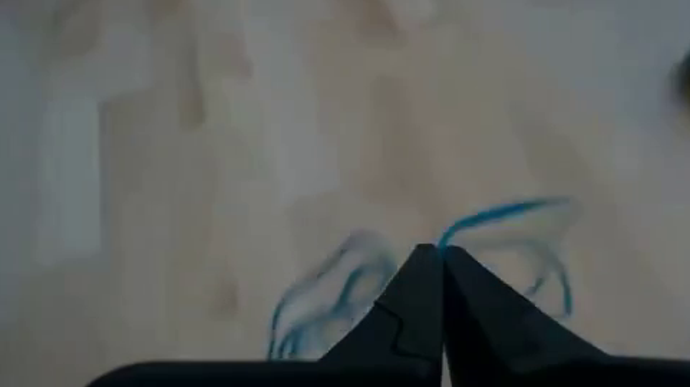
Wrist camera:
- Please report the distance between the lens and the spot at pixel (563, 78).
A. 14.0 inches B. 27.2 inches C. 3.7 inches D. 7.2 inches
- A
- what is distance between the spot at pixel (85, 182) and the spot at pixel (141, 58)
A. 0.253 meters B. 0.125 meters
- B
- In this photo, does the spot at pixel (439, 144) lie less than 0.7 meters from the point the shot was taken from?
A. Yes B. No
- A
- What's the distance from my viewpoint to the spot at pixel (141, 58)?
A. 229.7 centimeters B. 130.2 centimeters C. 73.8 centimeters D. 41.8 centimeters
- D
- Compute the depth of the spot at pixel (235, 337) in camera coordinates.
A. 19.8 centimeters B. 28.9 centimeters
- B
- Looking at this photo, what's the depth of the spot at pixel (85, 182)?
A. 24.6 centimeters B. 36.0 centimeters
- B
